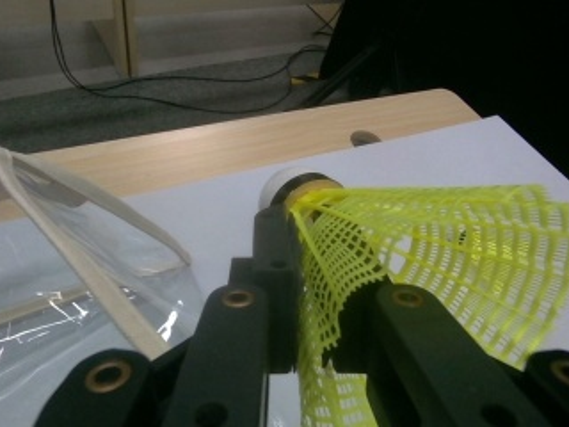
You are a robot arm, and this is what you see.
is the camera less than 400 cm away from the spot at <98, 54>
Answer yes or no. Yes.
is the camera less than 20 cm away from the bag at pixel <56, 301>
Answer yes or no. No.
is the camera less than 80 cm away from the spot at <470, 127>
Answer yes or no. Yes.
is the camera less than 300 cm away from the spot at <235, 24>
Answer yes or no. Yes.
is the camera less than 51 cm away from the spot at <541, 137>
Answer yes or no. No.
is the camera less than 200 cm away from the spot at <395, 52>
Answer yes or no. Yes.
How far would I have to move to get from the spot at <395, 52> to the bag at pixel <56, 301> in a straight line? 154.0 cm.
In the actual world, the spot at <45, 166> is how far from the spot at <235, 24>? 198.1 cm.
